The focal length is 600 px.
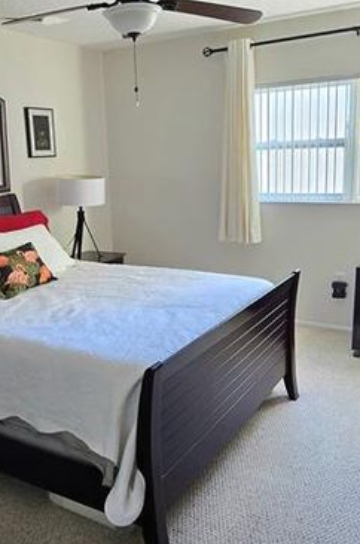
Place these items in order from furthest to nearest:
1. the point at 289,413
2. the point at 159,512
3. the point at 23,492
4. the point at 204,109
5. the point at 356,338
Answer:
1. the point at 204,109
2. the point at 356,338
3. the point at 289,413
4. the point at 23,492
5. the point at 159,512

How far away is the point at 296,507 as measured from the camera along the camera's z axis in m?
2.51

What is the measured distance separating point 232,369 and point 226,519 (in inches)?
27.5

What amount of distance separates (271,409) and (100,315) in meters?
1.29

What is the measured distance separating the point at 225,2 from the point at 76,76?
5.73 ft

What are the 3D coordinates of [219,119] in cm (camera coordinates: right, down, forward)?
(32, -124, 527)

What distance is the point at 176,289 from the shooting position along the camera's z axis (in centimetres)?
336

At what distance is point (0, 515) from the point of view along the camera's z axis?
2.46 m

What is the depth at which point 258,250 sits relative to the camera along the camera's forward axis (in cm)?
527

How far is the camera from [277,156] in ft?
17.0

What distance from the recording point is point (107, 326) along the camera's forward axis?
2.66 m

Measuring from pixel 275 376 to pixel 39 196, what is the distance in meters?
2.68

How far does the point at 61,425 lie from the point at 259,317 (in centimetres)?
127

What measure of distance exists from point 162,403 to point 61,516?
796mm

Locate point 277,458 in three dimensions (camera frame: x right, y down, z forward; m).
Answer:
(0.49, 0.93, 2.92)

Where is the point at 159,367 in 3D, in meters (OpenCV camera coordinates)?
(-0.07, 0.33, 2.04)

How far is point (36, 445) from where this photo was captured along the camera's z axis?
93.6 inches

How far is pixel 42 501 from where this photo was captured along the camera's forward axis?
256 cm

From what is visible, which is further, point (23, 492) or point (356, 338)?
point (356, 338)

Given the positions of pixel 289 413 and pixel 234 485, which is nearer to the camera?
pixel 234 485

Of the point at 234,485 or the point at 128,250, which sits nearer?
the point at 234,485

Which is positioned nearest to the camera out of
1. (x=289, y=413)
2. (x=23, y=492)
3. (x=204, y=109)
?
(x=23, y=492)

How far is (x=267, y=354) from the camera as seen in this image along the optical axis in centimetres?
333
